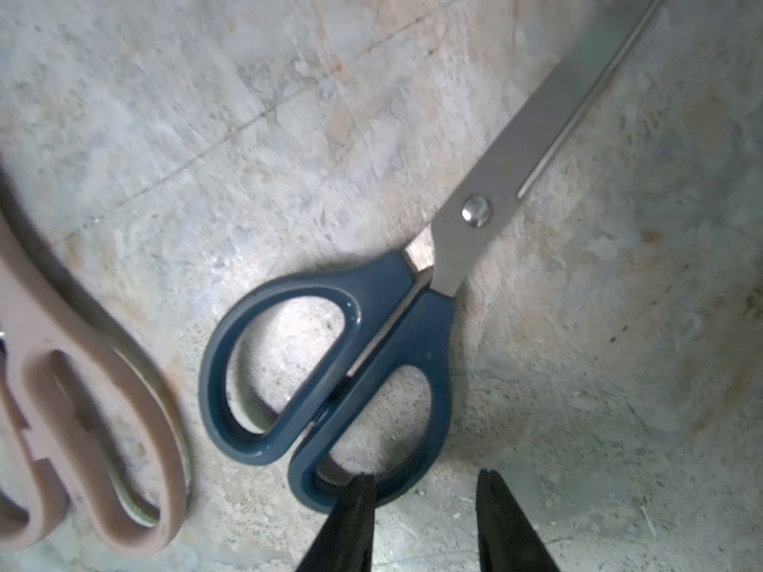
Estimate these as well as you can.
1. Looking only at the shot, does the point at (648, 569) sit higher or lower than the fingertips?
Lower.
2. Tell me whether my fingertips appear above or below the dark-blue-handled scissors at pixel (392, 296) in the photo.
Below.
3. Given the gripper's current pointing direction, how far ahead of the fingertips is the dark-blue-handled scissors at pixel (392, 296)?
0.7 in.
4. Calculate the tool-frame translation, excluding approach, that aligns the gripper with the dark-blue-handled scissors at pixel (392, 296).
Left 0.3 in and up 1.9 in.
